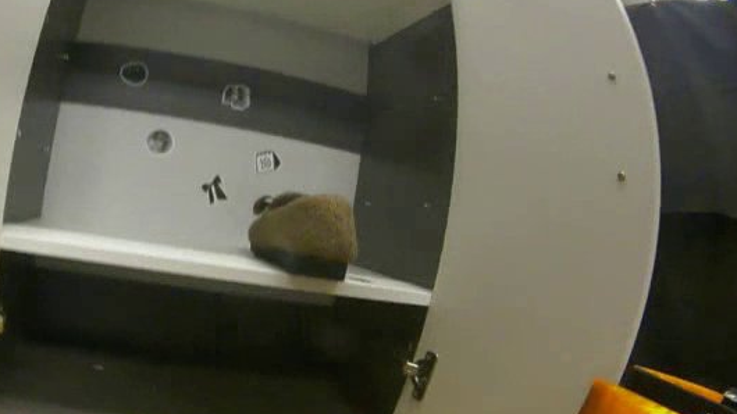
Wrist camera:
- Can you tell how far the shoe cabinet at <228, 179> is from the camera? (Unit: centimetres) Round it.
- I'd estimate 66 centimetres.
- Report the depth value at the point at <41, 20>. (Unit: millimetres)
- 313 millimetres.
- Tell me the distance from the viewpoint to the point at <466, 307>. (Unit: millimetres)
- It's 448 millimetres away.
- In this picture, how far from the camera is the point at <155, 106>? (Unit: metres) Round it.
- 0.59 metres from the camera.
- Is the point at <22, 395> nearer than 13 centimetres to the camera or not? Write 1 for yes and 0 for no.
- 0
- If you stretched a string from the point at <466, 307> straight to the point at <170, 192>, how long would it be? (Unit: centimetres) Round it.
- That's roughly 45 centimetres.
